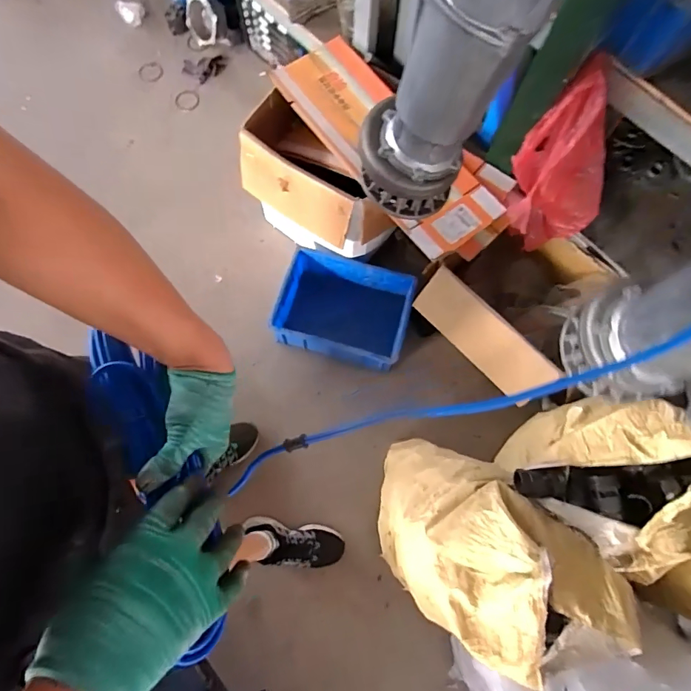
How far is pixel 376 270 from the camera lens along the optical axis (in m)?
1.362

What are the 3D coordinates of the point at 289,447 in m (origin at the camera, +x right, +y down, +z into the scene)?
(-0.057, 0.104, 0.430)

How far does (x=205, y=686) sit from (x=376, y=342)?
0.947 meters

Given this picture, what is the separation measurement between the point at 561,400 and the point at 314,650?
1.049 metres

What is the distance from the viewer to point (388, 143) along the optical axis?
65.9 cm

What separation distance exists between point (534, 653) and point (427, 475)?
1.291ft

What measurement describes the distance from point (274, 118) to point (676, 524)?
137.8 centimetres

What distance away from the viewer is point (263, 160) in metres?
1.154

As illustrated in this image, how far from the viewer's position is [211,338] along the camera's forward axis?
41.7 cm

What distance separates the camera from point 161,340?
391 millimetres

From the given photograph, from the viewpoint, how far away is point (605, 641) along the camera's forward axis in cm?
87.1

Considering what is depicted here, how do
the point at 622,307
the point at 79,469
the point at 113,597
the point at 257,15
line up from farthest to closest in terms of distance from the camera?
1. the point at 257,15
2. the point at 622,307
3. the point at 79,469
4. the point at 113,597

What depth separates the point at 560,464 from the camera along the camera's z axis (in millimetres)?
900

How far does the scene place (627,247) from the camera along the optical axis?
1133mm

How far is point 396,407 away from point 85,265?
3.851 feet

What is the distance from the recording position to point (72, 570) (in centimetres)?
31.9

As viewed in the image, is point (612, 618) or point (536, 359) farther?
point (536, 359)

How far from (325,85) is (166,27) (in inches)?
46.42

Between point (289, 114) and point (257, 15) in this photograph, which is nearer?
point (289, 114)

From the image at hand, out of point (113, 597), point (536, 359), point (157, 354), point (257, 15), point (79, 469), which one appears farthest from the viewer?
point (257, 15)

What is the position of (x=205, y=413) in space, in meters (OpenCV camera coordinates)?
(-0.136, 0.066, 0.412)

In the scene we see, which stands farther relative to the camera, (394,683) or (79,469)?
(394,683)

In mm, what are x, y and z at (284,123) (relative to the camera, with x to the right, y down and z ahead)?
(-175, -634, 1214)
